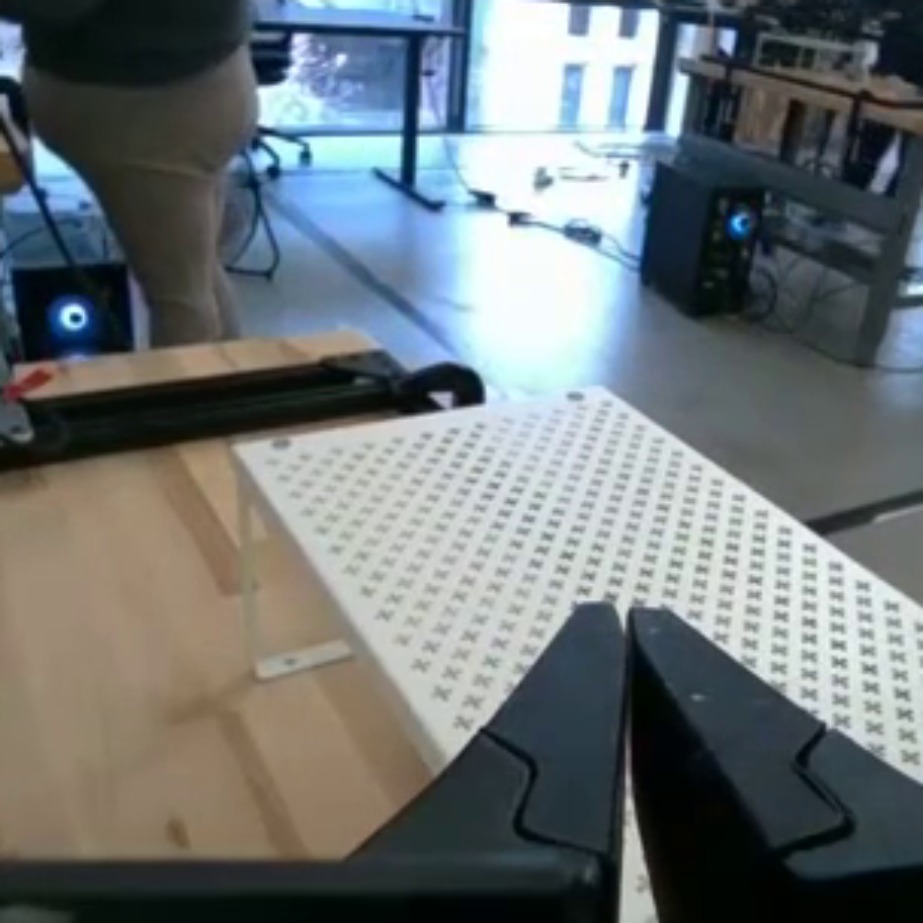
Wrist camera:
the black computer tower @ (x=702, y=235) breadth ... 42.1 cm
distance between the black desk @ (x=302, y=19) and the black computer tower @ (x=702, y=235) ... 209.5 cm
